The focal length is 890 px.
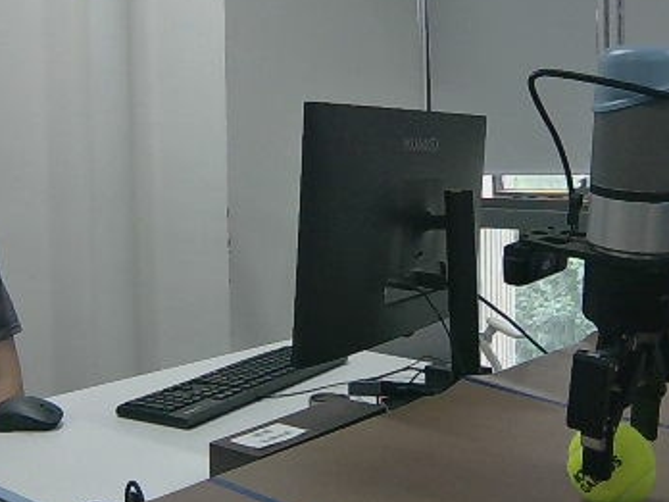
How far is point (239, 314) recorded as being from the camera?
247.6cm

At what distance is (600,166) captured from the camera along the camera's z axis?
2.135 ft

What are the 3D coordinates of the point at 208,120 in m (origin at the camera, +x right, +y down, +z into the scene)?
(-0.344, -0.358, 2.427)

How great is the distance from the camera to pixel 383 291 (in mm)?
1194

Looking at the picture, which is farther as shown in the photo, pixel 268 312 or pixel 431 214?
pixel 268 312

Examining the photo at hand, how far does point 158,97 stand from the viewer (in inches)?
99.72

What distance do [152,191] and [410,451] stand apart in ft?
6.069

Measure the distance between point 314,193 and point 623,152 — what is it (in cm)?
46.0

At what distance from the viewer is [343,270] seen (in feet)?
3.615

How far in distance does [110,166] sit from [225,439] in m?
1.677

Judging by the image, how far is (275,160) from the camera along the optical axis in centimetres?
255.2

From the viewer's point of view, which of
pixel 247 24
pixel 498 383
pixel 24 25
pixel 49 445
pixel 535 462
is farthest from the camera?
pixel 24 25

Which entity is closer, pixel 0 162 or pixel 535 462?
pixel 535 462

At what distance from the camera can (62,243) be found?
8.860 feet

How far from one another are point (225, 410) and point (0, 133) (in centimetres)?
157.4

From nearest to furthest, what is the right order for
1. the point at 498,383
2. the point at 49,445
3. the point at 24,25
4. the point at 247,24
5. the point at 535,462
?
the point at 535,462 < the point at 498,383 < the point at 49,445 < the point at 247,24 < the point at 24,25

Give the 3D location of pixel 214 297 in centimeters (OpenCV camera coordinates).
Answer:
(-33.0, 12.6, 247.5)

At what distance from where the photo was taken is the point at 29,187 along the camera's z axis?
8.695ft

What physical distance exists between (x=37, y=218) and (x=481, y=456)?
211.0cm

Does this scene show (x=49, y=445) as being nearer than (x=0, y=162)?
Yes

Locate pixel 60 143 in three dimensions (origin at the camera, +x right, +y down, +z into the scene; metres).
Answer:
(-0.819, -0.323, 2.667)

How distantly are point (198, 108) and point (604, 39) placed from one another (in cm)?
137.3

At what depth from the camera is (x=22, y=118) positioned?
2.612m
